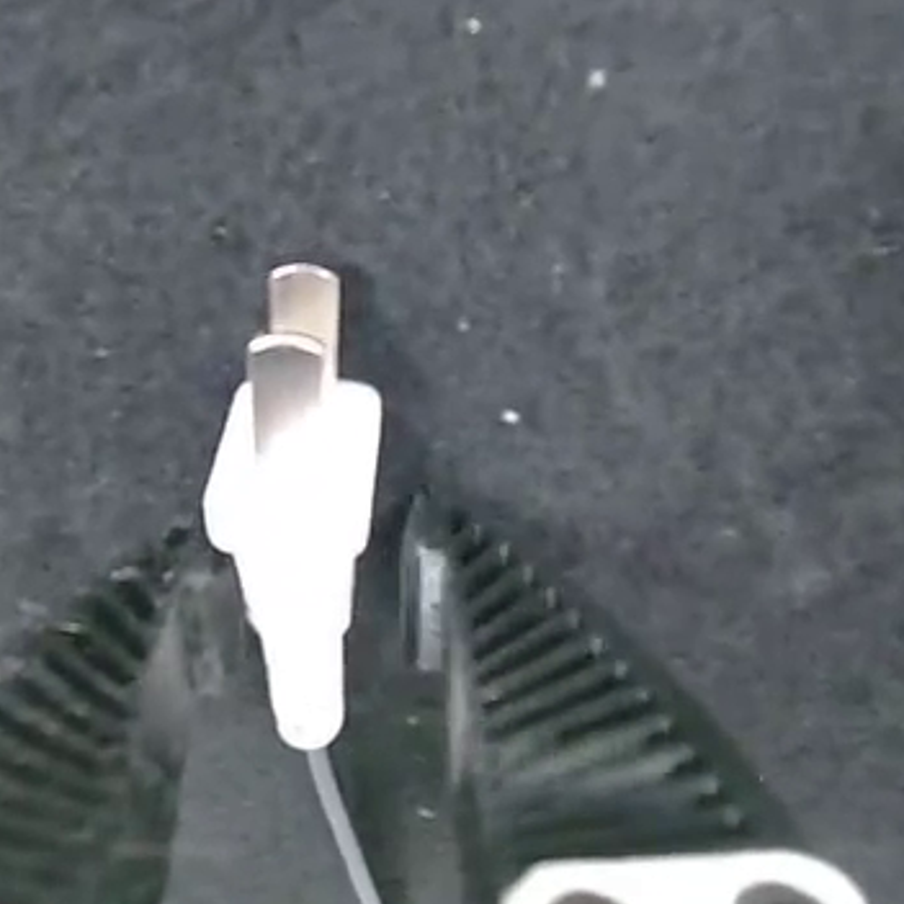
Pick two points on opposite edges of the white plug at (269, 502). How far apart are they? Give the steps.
Physical span ≈ 1.7 cm
Endpoints: (204, 494), (370, 515)
Span in pixels = √((370 - 204)² + (515 - 494)²) = 167 px
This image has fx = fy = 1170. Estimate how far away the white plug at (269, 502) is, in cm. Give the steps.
Depth = focal length · physical span / span in pixels = 1170 · 1.7 / 167 = 11.9 cm
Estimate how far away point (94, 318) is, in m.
0.118
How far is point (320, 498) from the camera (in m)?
0.114
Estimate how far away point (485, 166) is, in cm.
10.8
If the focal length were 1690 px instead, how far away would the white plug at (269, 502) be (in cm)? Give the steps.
Depth = focal length · physical span / span in pixels = 1690 · 1.7 / 167 = 17.2 cm
